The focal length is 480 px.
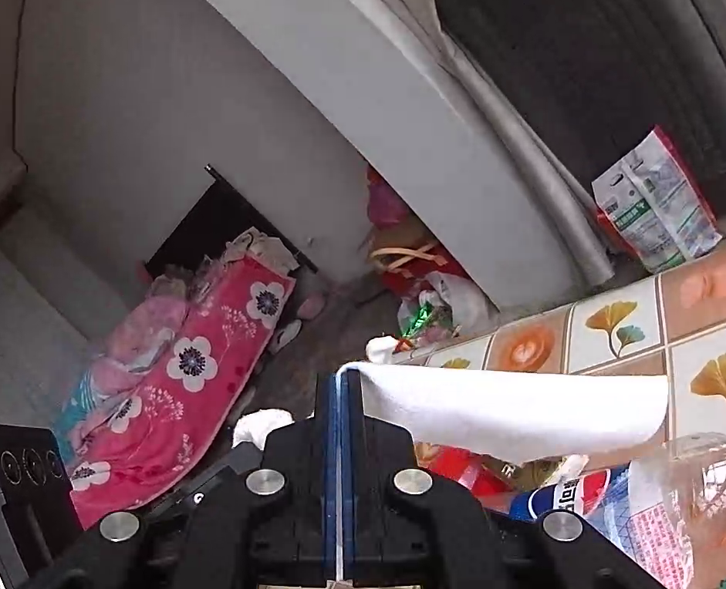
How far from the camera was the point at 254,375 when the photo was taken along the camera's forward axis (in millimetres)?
2359

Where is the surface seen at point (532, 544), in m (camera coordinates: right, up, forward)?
(0.029, -0.042, 0.068)

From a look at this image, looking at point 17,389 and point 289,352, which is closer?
point 289,352

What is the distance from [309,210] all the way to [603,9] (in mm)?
1714

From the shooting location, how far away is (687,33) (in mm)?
630

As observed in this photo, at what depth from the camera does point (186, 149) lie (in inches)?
90.95

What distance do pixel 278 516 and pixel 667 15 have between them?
969 mm

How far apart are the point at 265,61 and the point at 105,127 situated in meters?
1.41

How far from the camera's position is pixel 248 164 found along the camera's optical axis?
2.20 meters

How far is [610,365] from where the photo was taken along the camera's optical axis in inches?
13.60

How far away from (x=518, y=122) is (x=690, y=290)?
0.70m

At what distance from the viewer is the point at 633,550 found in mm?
178

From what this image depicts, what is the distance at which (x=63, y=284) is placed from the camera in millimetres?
3637

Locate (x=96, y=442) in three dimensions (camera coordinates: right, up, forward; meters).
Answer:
(-1.150, -0.660, 1.752)

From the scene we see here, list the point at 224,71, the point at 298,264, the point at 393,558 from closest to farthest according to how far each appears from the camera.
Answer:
the point at 393,558
the point at 224,71
the point at 298,264

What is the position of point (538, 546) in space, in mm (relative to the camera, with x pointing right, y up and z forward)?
(29, -41, 66)

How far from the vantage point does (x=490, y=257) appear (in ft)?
3.91

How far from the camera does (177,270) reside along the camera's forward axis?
10.630 ft

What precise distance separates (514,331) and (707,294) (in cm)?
21.0

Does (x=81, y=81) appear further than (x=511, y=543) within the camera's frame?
Yes

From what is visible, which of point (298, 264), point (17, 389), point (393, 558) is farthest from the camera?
point (17, 389)

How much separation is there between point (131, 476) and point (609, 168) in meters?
1.99

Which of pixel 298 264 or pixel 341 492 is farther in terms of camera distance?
pixel 298 264
